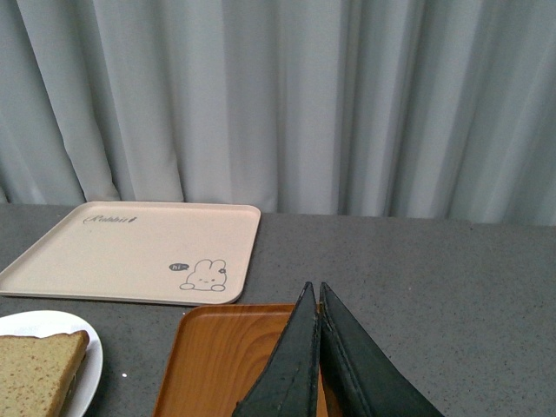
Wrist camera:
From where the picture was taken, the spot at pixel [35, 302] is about 49.0 cm away.
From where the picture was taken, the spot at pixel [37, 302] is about 49.0 cm away.
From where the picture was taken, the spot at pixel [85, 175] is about 65.4 cm away.
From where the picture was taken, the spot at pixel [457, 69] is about 54.8 cm away.
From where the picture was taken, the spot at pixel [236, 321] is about 45.1 cm away.
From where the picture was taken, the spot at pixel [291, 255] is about 57.5 cm away.
